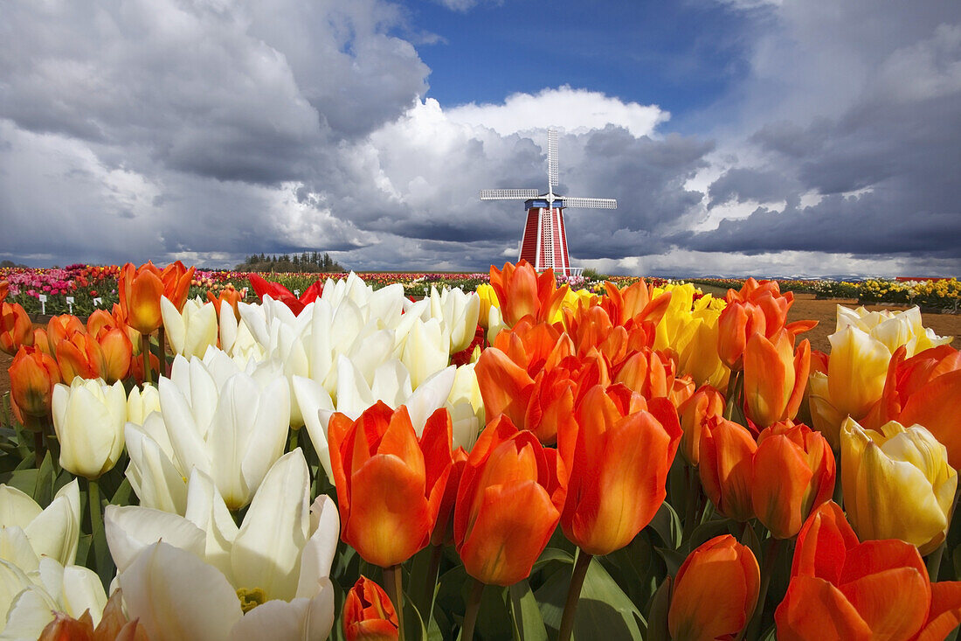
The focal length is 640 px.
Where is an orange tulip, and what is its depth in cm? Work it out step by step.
Pixel: (508, 503)
Edges: (494, 583), (521, 431)
Span in the image = sqrt((521 - 494)**2 + (583 - 431)**2) = 154 px
Physical span ~ 6.5 cm
Depth = focal length * physical span / span in the image = 640 * 6.5 / 154 = 27.0 cm
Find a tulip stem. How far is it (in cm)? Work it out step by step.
Pixel: (98, 533)
Edges: (90, 478), (106, 585)
Span in the image = sqrt((106 - 90)**2 + (585 - 478)**2) = 108 px
Physical span ~ 7.1 cm
Depth = focal length * physical span / span in the image = 640 * 7.1 / 108 = 42.1 cm
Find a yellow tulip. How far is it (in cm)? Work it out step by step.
Pixel: (896, 484)
Edges: (848, 418), (939, 544)
Span in the image = sqrt((939 - 848)**2 + (544 - 418)**2) = 155 px
Physical span ~ 7.8 cm
Depth = focal length * physical span / span in the image = 640 * 7.8 / 155 = 32.2 cm
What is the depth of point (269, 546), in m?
0.29
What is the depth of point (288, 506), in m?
0.29
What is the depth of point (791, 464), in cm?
32.5
